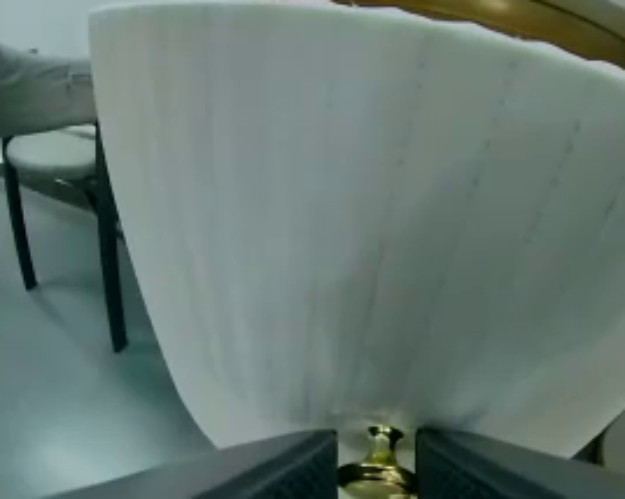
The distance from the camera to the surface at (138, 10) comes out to 7.9 centimetres.
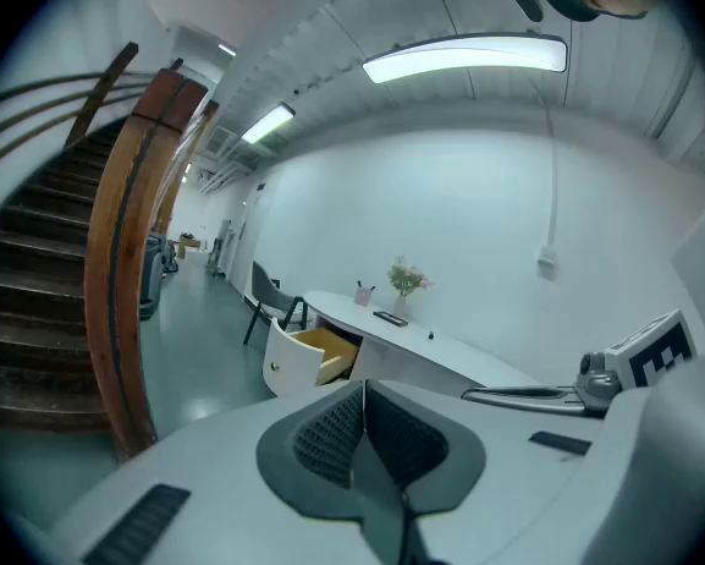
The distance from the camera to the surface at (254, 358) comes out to 141.0 centimetres.
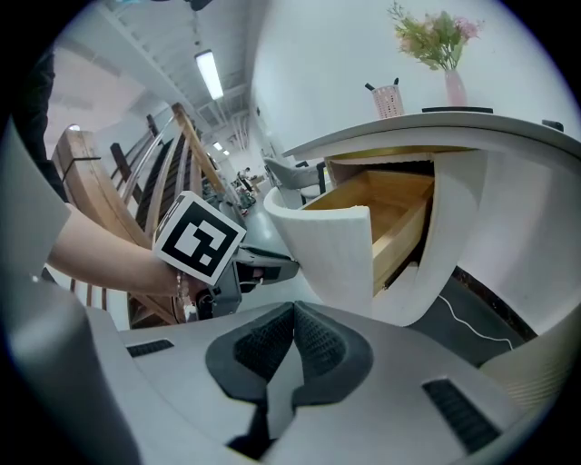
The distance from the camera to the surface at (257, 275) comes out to 16.8 centimetres.
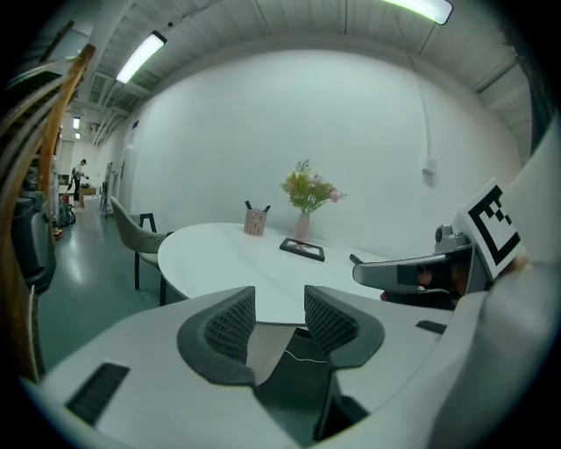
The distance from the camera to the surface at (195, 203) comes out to 94.4 centimetres.
